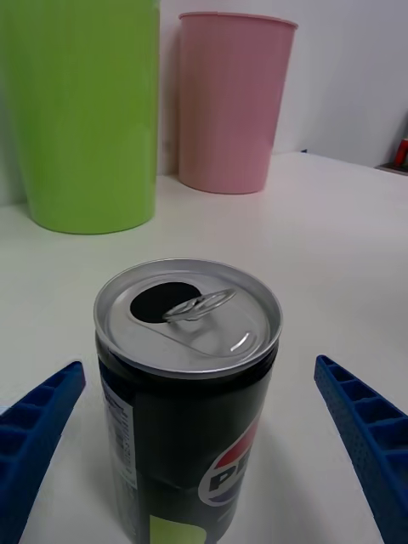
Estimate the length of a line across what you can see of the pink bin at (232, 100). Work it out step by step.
Physical size ≈ 14.8 cm
Edges: (179, 100), (280, 106)
Size in the image = √((280 − 179)² + (106 − 100)²) = 101 px
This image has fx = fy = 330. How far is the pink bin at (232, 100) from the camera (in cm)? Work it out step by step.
Distance from the camera = focal length × physical size / size in the image = 330 × 14.8 / 101 = 48.4 cm
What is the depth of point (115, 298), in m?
0.10
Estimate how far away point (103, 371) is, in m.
0.09
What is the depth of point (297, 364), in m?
0.22
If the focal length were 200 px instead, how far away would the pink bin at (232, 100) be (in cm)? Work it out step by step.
Distance from the camera = focal length × physical size / size in the image = 200 × 14.8 / 101 = 29.3 cm
